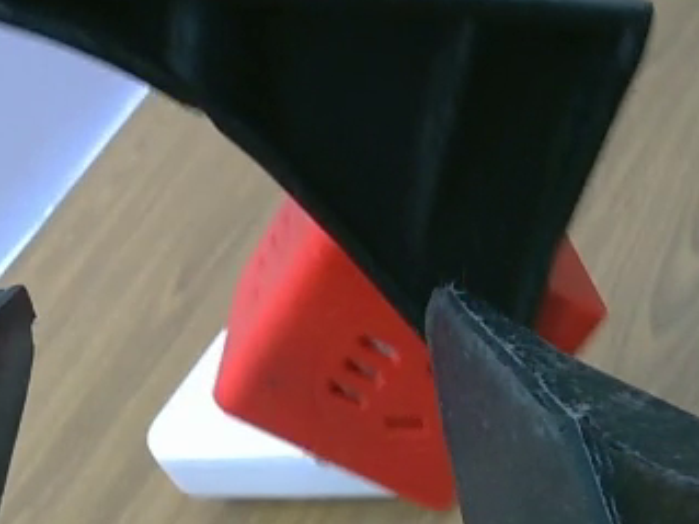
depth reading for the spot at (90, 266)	590mm.
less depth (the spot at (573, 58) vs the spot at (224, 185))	The spot at (573, 58).
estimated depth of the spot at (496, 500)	113mm.
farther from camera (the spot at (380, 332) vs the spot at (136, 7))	The spot at (380, 332).
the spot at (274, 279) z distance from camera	175mm.
